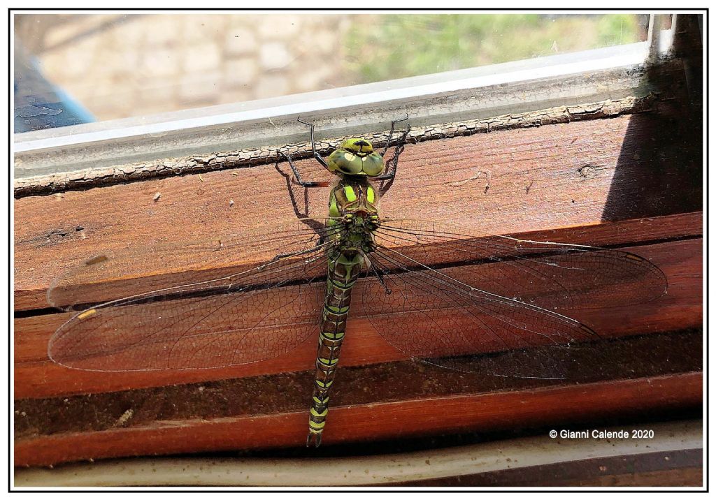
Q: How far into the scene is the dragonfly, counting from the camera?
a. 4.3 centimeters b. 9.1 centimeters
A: b
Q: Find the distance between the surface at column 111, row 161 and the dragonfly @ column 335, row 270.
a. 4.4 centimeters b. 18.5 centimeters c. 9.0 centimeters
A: a
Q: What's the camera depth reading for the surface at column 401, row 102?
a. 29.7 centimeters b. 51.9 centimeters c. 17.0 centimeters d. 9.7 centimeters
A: d
